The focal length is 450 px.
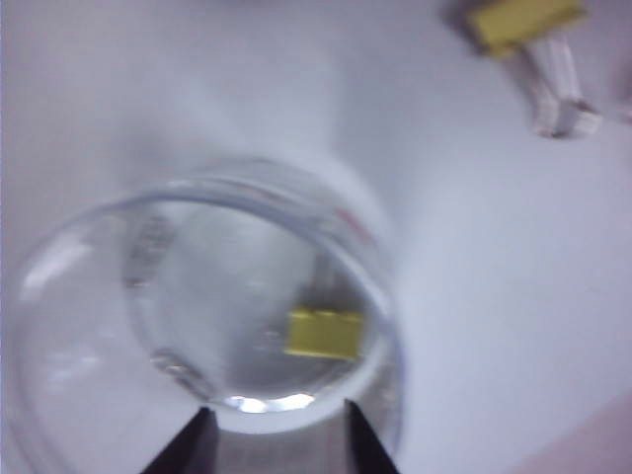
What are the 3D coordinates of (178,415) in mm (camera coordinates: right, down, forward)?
(-59, 71, 180)

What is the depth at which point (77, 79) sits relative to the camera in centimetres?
15.0

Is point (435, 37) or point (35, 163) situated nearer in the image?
point (435, 37)

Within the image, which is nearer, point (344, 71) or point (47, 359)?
point (344, 71)

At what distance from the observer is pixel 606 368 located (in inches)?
6.45

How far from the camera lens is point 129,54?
0.481 feet

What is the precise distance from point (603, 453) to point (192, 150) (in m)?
0.19

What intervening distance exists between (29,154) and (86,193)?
2.3 cm

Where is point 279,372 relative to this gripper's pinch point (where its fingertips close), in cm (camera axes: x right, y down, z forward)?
(-0.8, 1.4, 7.7)

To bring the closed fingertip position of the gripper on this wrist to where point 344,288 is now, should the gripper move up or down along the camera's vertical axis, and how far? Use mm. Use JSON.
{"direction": "up", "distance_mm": 20}

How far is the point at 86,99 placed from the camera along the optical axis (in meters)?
0.15

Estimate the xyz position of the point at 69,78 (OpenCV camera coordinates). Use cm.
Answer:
(-8.5, -5.3, 15.0)

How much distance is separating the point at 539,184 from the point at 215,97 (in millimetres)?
110

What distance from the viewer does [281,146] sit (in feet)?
0.49

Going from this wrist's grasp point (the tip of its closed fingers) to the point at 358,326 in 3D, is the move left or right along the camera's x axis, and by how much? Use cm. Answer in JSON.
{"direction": "right", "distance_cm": 2.1}

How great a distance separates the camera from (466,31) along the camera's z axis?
0.450ft

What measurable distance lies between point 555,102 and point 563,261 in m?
0.05

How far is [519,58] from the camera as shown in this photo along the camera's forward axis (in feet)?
0.45

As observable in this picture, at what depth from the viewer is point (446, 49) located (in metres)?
0.14

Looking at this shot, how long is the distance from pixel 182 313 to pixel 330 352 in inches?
2.27

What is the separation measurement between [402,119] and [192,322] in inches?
4.13

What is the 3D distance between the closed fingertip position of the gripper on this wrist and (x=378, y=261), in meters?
0.08

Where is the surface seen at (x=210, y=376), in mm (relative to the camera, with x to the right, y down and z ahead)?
(-44, 54, 174)

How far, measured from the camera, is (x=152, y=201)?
0.510 feet

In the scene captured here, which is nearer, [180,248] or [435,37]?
[435,37]
